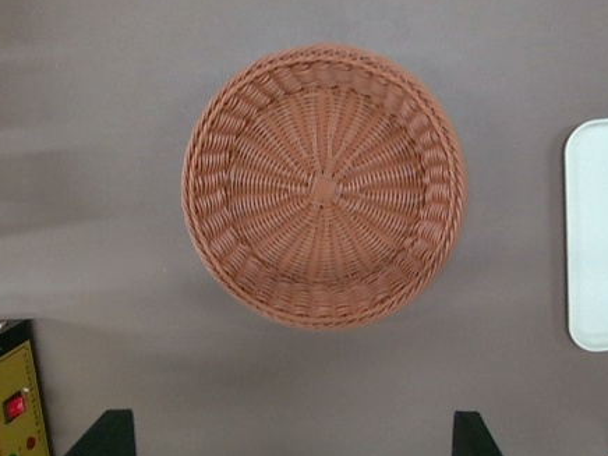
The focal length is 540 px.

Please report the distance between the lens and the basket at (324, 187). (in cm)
about 60.3 cm

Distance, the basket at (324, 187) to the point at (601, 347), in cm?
about 37.7 cm

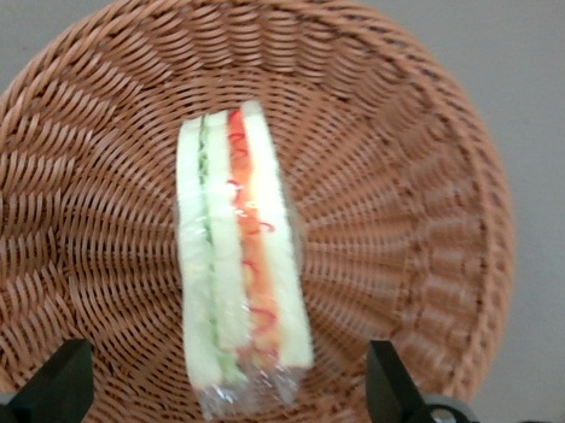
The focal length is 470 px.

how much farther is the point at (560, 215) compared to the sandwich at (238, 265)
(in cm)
about 13.2 cm

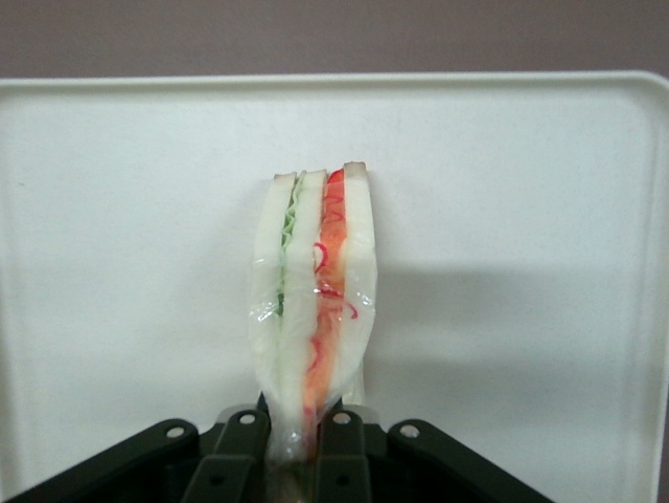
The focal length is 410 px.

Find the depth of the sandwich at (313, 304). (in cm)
about 14.6 cm

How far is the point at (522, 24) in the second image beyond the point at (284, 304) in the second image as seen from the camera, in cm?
about 12.2 cm

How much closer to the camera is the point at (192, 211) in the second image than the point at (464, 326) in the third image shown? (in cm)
3.5 cm

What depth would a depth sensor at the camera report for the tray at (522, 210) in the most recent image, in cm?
about 21.7 cm

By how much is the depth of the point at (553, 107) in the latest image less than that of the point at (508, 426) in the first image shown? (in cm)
42.9 cm

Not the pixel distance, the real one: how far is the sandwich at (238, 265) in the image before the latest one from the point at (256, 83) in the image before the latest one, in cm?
about 13.7 cm

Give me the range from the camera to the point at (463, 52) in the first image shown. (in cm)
about 58.0 cm

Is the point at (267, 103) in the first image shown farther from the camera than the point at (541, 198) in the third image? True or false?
true

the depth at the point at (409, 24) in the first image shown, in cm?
about 58.1 cm

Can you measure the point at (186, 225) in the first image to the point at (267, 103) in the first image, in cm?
about 17.0 cm

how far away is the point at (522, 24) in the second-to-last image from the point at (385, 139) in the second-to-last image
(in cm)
about 12.2 cm

